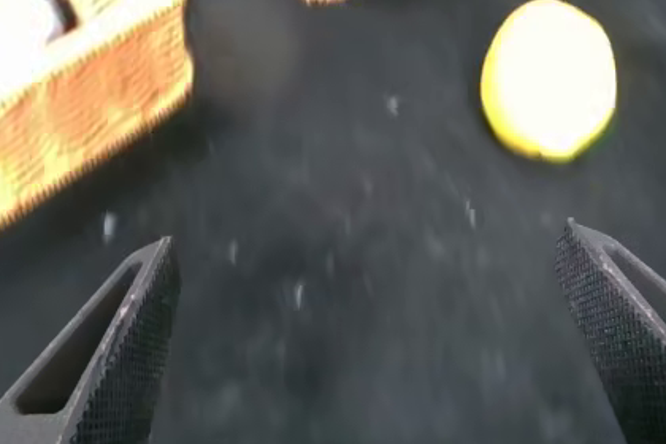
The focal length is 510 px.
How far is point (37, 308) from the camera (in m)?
0.213
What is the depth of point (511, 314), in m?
0.254
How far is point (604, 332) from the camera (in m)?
0.098
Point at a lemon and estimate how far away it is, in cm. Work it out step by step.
Position in the image: (549, 78)
Endpoints: (515, 151), (584, 13)
Size in pixels = √((584 − 515)² + (151 − 13)²) = 154 px
Physical size ≈ 8.0 cm
Distance = focal length × physical size ÷ size in pixels = 510 × 8.0 ÷ 154 = 26.5 cm
